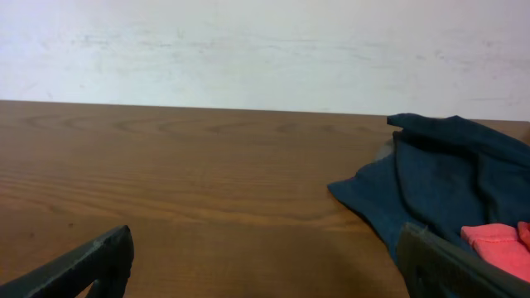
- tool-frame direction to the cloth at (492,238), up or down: down
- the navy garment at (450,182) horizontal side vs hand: right
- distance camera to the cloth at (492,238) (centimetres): 26.6
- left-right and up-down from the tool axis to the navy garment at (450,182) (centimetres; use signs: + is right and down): (23.6, 10.9)
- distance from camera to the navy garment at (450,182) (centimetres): 33.7
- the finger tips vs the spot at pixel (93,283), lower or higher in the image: higher
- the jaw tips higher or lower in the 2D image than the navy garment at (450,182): lower
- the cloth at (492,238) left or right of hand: right
